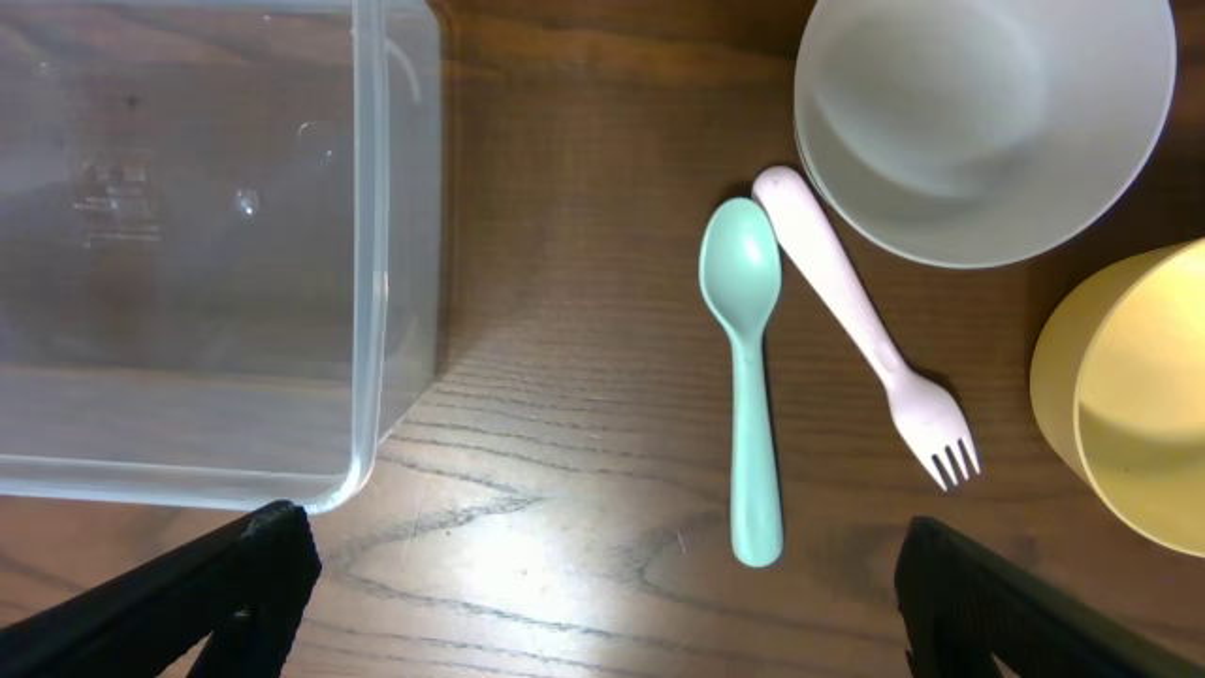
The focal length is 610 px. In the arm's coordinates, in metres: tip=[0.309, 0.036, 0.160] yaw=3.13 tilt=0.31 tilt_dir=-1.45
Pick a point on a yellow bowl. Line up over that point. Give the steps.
Yellow bowl: at (1119, 355)
Where the gripper would land: (616, 369)
Offset right in the picture ≈ 0.209 m
Offset up in the picture ≈ 0.011 m
Picture right, in the arm's axes = (cos(yaw), sin(yaw)) = (cos(3.13), sin(3.13)) = (-1.000, 0.012)
Picture up, in the arm's axes = (-sin(yaw), cos(yaw)) = (-0.012, -1.000)
Move = offset right × picture right + offset up × picture up = 0.209 × (-1.000, 0.012) + 0.011 × (-0.012, -1.000) = (-0.209, -0.008) m
Goal = tip + move = (0.309, 0.036) + (-0.209, -0.008) = (0.100, 0.028) m
Distance to move = √((-0.209)² + (-0.008)²) = 0.209 m
Lined up to begin with (within 0.02 m)? 0.209 ≥ 0.02, so no
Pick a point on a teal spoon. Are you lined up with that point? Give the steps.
Teal spoon: at (739, 257)
Where the gripper would land: (616, 369)
Offset right in the picture ≈ 0.050 m
Offset up in the picture ≈ 0.050 m
Picture right, in the arm's axes = (cos(yaw), sin(yaw)) = (cos(3.13), sin(3.13)) = (-1.000, 0.012)
Picture up, in the arm's axes = (-sin(yaw), cos(yaw)) = (-0.012, -1.000)
Move = offset right × picture right + offset up × picture up = 0.050 × (-1.000, 0.012) + 0.050 × (-0.012, -1.000) = (-0.051, -0.049) m
Goal = tip + move = (0.309, 0.036) + (-0.051, -0.049) = (0.258, -0.013) m
Distance to move = √((-0.051)² + (-0.049)²) = 0.071 m
Lined up (within 0.02 m)? 0.071 ≥ 0.02, so no
